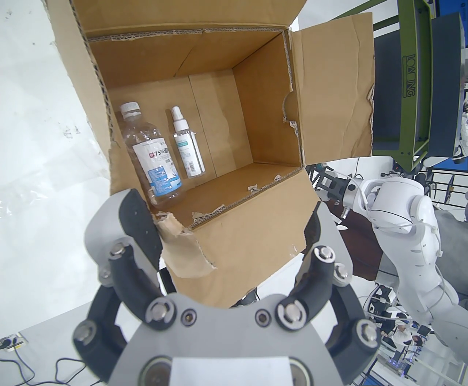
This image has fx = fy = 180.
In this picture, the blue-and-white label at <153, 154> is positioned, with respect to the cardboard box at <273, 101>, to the left.
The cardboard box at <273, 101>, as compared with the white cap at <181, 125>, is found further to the right in the image.
